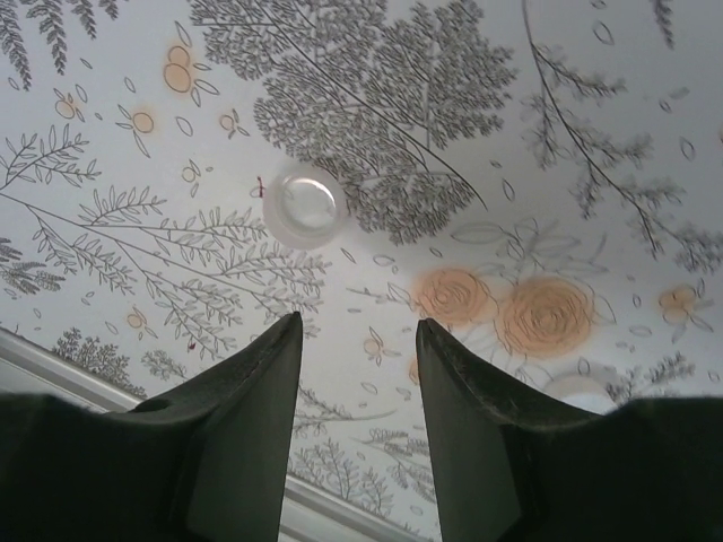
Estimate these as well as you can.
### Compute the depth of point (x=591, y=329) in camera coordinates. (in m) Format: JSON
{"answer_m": 0.190}

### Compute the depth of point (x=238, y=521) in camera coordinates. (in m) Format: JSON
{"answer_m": 0.078}

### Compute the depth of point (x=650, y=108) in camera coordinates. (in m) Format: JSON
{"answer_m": 0.155}

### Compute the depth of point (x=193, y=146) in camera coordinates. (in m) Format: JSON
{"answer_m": 0.181}

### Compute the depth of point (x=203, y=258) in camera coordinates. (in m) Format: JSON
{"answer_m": 0.200}

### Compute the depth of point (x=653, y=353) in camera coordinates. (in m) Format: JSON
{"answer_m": 0.191}

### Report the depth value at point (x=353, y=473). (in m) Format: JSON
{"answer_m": 0.240}

